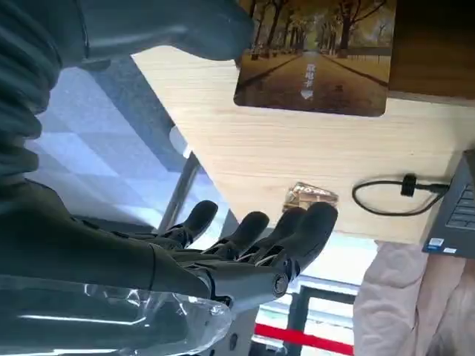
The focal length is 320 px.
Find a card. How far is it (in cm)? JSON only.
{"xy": [315, 57], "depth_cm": 12.2}
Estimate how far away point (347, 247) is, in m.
2.367
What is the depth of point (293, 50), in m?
0.125
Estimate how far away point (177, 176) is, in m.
2.075
